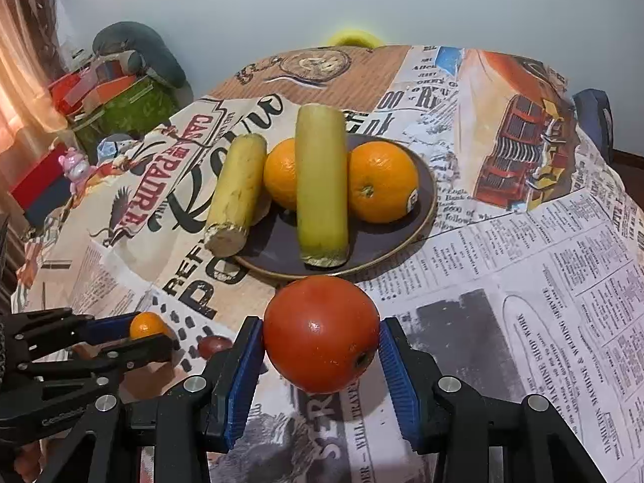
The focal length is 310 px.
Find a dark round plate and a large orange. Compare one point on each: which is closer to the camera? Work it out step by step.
Dark round plate: pixel (271, 252), depth: about 24.4 cm
Large orange: pixel (381, 176), depth: about 21.0 cm
Comparison: 21.0 < 24.4
Closer: large orange
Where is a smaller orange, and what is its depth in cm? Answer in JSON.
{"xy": [279, 165], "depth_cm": 23.8}
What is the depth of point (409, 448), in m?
0.137
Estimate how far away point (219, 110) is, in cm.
46.6
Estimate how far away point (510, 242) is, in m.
0.208
